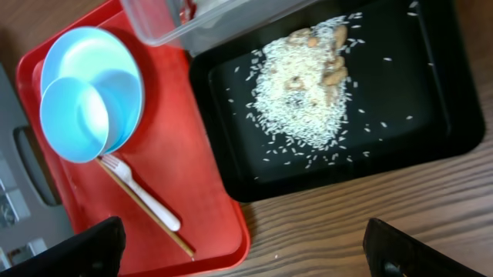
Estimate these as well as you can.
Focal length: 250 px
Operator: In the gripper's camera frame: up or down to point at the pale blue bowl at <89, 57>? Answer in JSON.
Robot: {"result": "up"}
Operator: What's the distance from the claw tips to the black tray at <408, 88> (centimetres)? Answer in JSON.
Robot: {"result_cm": 26.9}
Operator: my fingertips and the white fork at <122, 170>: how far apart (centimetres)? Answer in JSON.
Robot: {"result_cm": 34.5}
